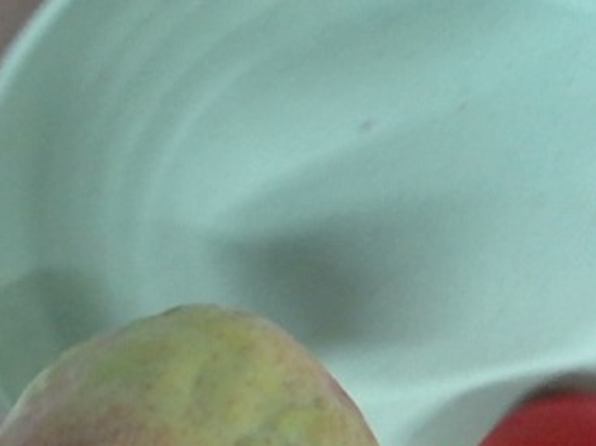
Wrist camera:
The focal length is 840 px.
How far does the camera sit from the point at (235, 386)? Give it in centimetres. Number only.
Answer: 13.4
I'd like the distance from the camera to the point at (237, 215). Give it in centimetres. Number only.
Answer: 19.9
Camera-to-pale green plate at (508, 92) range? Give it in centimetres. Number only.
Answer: 17.7
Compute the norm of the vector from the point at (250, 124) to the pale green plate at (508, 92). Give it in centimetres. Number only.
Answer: 5.5
